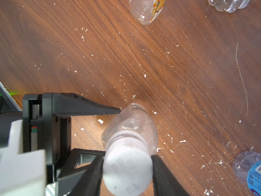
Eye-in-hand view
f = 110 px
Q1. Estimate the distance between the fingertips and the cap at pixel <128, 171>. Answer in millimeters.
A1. 17mm.

